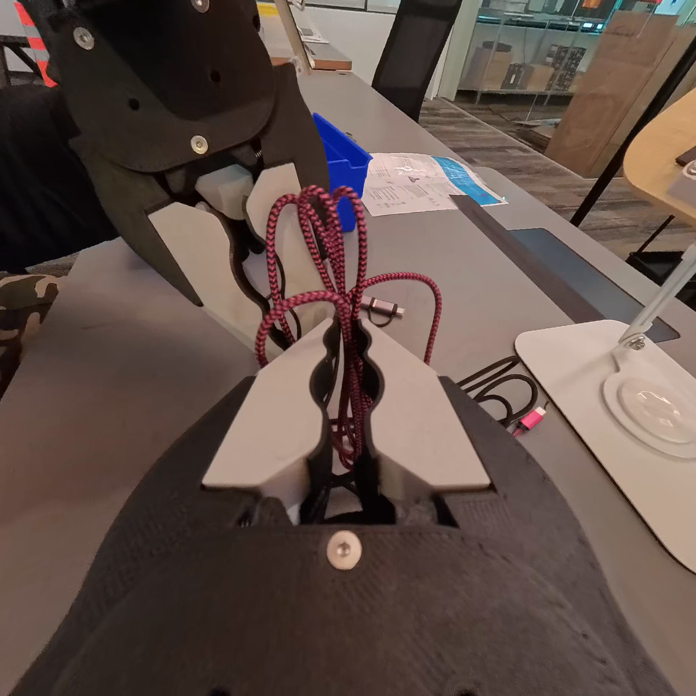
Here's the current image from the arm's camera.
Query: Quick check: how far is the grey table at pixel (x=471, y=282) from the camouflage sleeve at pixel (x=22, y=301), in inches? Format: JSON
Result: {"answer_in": 21.9}
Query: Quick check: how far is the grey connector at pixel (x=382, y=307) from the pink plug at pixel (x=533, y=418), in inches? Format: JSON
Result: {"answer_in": 7.1}
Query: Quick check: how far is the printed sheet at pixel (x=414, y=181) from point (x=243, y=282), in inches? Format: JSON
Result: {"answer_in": 22.7}
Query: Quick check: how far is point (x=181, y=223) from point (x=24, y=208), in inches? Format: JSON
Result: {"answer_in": 7.3}
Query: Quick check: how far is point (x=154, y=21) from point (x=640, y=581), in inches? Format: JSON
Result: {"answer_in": 15.0}
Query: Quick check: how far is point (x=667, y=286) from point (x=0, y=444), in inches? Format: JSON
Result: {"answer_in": 21.4}
